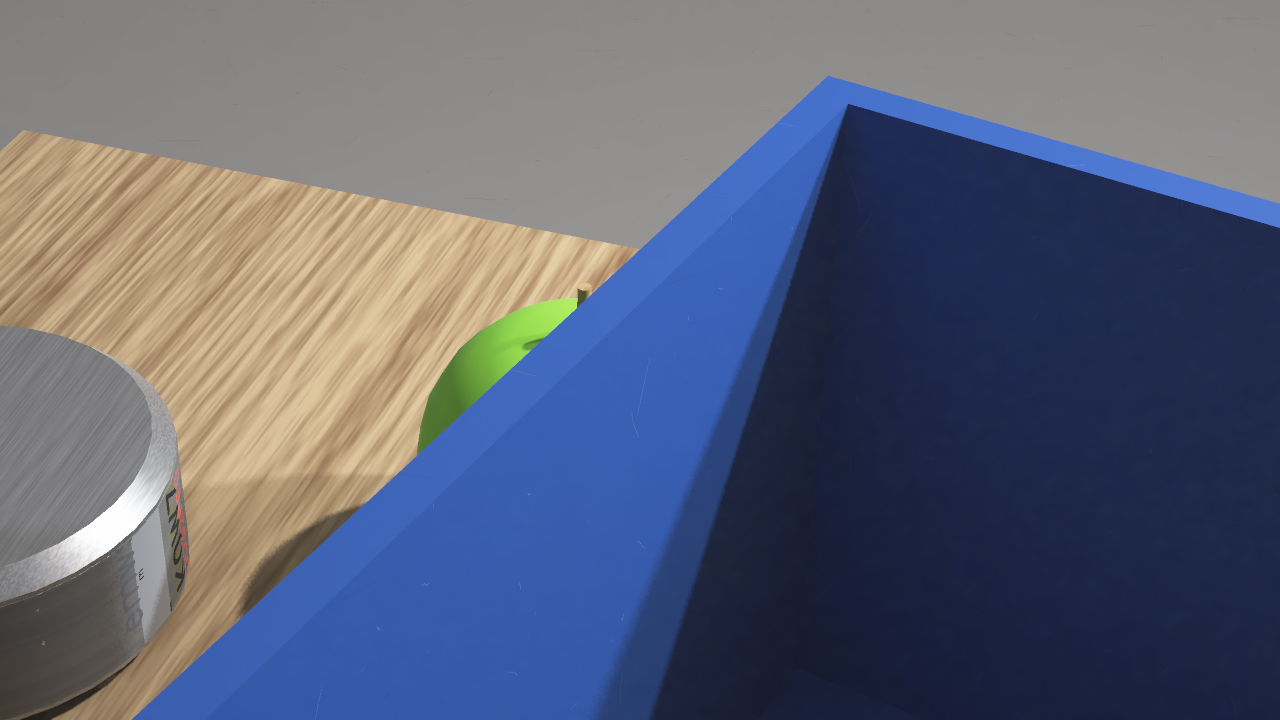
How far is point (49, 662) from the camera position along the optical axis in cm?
39.2

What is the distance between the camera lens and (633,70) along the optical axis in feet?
6.891

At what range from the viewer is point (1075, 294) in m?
0.341

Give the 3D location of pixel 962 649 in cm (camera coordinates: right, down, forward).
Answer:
(5.6, 5.0, 38.9)

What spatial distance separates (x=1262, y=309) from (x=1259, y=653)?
6.3cm

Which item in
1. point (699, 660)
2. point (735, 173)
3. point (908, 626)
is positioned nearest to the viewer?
point (735, 173)

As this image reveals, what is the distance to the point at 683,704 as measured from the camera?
363 millimetres

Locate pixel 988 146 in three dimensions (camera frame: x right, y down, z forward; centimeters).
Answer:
(5.2, -3.2, 33.6)

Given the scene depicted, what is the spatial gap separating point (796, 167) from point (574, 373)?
0.064 meters

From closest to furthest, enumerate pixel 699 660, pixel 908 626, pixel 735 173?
pixel 735 173 < pixel 699 660 < pixel 908 626

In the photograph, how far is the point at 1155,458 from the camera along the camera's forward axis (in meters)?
0.349

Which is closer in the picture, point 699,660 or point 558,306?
point 699,660

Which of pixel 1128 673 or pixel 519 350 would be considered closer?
pixel 1128 673

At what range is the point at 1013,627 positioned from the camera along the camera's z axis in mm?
381

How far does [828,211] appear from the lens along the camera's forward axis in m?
0.352

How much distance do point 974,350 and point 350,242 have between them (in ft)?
0.705

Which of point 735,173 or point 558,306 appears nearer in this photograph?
point 735,173

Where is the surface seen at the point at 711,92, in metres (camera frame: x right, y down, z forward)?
(0.066, -0.245, 2.070)

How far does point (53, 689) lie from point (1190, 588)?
0.195 metres

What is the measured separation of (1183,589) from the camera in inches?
14.13

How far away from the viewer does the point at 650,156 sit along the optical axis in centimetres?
197.2

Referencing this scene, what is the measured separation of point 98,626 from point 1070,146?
18.8 centimetres

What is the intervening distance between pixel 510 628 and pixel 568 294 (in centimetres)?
22.7
